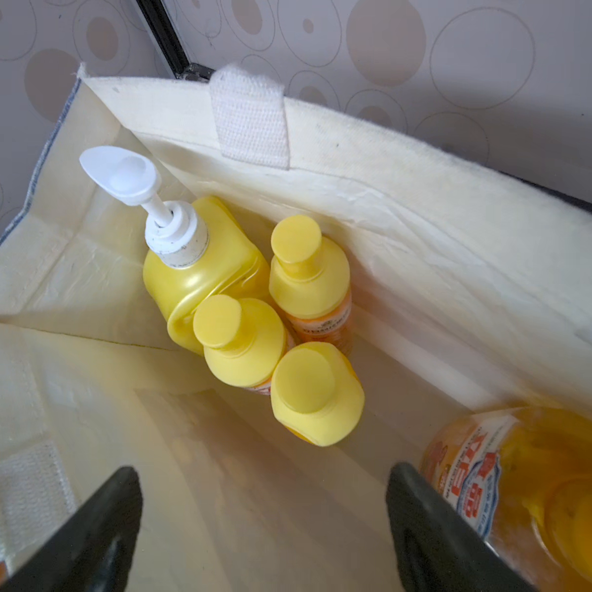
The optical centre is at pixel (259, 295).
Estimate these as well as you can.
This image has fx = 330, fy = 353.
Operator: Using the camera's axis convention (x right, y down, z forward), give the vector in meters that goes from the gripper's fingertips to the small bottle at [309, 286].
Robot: [0.027, -0.055, 0.103]
